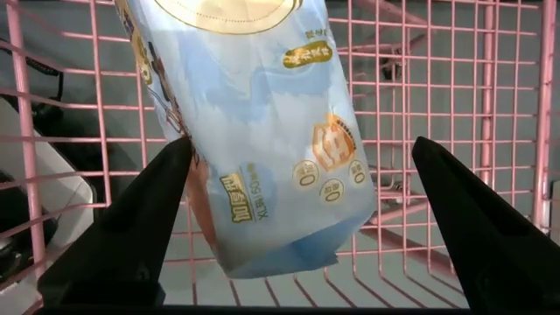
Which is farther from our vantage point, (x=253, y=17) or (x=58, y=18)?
(x=58, y=18)

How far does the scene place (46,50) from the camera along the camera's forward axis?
675mm

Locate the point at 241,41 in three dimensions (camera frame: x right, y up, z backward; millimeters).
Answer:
(-13, 44, -111)

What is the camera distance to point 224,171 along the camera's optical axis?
12.1 cm

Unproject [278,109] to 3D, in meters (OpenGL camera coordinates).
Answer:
(0.002, 0.019, -0.117)

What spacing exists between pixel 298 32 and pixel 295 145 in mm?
46

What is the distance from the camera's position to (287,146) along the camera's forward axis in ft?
0.398

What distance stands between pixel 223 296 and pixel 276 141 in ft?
2.742

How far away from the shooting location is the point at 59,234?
1.829 ft

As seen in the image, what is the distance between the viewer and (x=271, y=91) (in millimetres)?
115

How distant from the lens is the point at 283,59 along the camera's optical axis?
115mm

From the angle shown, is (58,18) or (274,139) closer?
(274,139)

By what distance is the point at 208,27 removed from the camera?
0.109m

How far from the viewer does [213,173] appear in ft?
0.398

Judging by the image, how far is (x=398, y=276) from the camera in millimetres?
921

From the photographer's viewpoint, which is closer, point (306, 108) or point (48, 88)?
point (306, 108)

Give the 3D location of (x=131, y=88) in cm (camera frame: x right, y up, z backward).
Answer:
(-36.5, 17.3, -73.8)

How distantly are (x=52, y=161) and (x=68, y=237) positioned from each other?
151mm

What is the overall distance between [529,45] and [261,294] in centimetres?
118.0

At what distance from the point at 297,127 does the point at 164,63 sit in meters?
0.058
